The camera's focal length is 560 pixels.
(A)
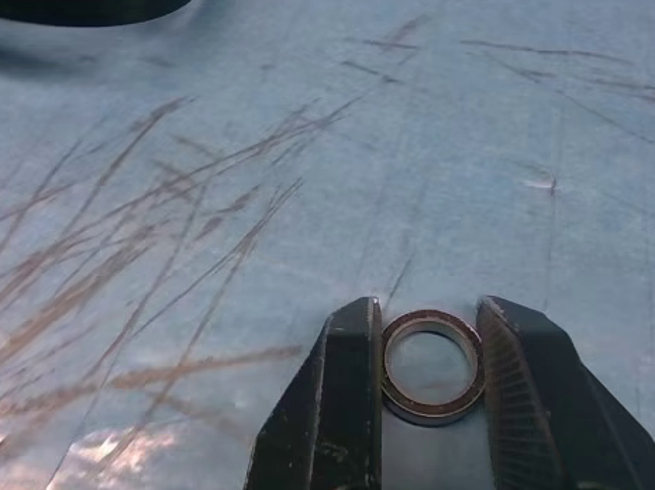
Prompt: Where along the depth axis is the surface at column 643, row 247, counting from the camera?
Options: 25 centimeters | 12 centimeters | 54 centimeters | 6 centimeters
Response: 12 centimeters

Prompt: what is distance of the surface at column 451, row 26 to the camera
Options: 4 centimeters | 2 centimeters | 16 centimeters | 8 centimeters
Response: 16 centimeters

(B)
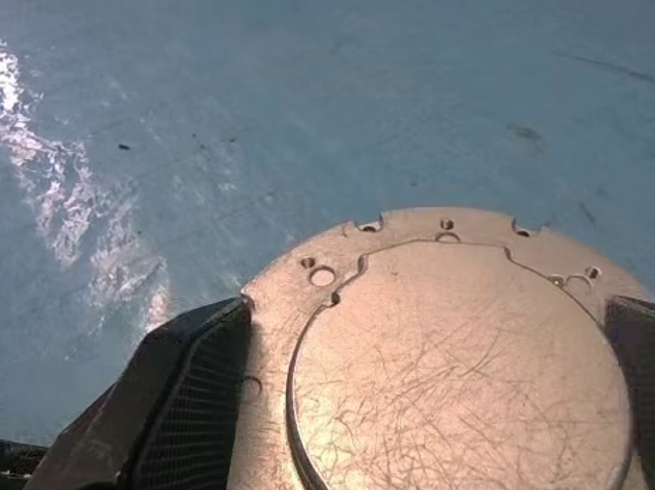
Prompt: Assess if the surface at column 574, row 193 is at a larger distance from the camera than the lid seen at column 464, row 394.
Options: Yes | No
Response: Yes

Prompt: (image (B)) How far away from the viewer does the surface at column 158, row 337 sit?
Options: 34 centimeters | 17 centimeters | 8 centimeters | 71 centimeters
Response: 8 centimeters

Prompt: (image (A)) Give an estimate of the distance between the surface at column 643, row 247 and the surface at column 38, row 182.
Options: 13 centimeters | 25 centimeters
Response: 13 centimeters

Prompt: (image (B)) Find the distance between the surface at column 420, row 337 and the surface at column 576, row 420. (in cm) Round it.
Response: 3 centimeters

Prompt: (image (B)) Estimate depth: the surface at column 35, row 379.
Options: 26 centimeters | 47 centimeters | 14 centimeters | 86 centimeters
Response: 14 centimeters

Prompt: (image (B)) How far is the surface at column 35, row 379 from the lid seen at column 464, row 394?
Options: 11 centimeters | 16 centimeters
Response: 11 centimeters

